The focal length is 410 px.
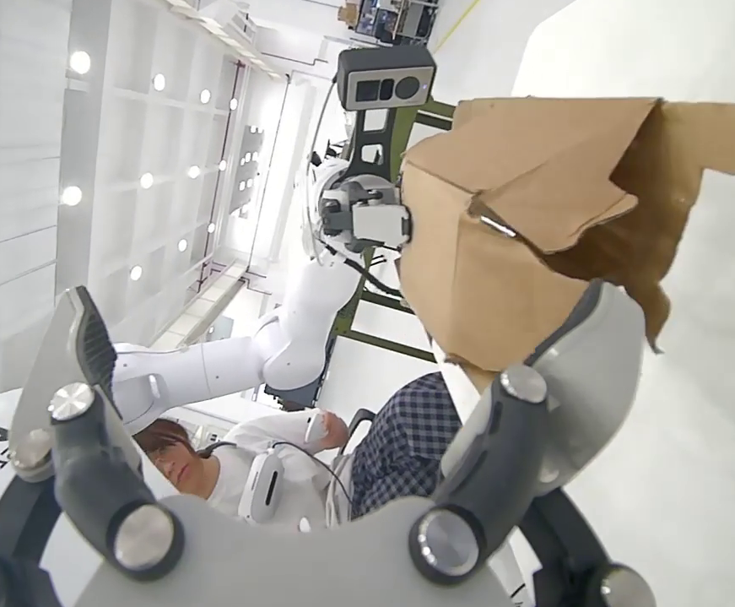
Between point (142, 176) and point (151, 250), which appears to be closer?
point (142, 176)

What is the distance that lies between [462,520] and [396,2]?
15.555 ft

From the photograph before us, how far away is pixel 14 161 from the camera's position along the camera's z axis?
3.315 metres

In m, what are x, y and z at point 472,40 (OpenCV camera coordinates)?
(0.734, -1.789, 2.591)

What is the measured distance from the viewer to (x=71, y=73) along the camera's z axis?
3.684 meters

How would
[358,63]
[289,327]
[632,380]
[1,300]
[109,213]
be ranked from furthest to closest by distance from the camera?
[109,213], [1,300], [289,327], [358,63], [632,380]

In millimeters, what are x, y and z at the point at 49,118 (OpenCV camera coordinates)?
(-3300, -1901, 3507)

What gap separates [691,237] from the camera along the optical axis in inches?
11.07

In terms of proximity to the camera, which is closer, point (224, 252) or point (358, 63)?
point (358, 63)

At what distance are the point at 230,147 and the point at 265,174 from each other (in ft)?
2.607

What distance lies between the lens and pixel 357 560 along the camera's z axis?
0.058m

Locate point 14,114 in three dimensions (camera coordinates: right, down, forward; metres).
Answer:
(-3.399, -1.801, 3.176)

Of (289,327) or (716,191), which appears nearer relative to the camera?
(716,191)

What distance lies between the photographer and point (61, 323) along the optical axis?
0.094 m

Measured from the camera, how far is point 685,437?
26.4 centimetres

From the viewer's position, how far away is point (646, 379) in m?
0.302

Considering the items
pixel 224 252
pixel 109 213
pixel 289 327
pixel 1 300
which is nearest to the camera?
pixel 289 327

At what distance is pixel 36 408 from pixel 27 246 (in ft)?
16.677

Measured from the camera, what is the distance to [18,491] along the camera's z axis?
67 mm

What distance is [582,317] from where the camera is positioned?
94 mm

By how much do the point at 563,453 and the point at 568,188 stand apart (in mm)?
106

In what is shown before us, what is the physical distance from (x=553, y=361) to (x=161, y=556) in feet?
0.259

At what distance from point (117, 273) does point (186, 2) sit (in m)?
3.460
